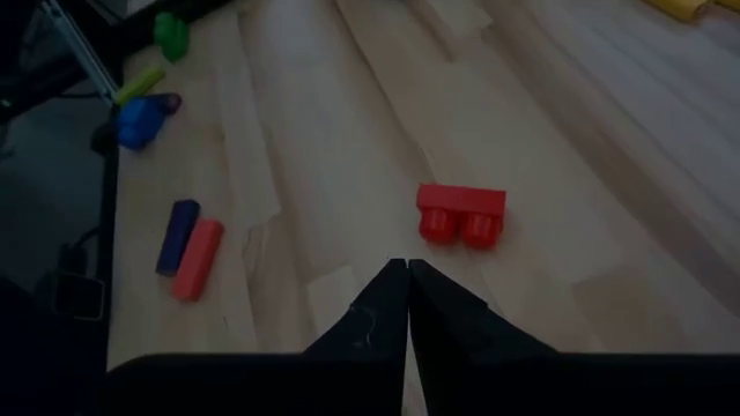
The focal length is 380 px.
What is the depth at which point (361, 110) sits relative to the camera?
389mm

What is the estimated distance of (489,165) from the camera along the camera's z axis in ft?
1.039

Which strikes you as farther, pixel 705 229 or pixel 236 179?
pixel 236 179

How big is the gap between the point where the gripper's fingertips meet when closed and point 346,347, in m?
0.052

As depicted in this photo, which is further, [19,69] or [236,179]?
[19,69]

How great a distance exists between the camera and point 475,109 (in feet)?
1.139

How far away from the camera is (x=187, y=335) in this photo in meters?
0.327

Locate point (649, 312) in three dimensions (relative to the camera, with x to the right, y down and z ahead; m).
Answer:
(0.174, 0.065, 0.236)

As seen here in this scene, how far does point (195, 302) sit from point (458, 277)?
23.4 centimetres

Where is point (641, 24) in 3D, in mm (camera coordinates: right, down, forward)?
(241, -166, 336)

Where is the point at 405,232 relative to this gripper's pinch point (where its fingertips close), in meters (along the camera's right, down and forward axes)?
(0.016, 0.001, 0.202)

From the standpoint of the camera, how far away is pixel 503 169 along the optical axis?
0.311 m

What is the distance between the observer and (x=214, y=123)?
45.1cm

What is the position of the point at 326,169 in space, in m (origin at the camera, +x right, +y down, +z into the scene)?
(-0.045, -0.039, 0.367)

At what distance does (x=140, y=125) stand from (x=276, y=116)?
6.98 inches

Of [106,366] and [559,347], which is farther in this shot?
[106,366]

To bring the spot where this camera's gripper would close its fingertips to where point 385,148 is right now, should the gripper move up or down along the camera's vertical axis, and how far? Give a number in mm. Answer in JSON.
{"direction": "up", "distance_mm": 76}

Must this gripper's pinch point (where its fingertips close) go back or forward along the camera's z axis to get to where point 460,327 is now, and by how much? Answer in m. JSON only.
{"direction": "back", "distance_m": 0.043}

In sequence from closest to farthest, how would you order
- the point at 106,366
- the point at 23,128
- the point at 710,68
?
the point at 710,68 → the point at 106,366 → the point at 23,128

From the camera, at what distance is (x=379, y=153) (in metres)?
0.357

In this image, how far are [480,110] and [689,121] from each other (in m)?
0.157

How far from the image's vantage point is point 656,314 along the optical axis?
0.235 m

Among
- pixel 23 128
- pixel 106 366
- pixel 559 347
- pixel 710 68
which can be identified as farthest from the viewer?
pixel 23 128

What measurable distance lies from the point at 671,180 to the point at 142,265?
46.8 cm

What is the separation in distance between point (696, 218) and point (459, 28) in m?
0.280

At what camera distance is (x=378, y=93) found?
0.393 m

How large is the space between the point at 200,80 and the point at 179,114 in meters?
0.059
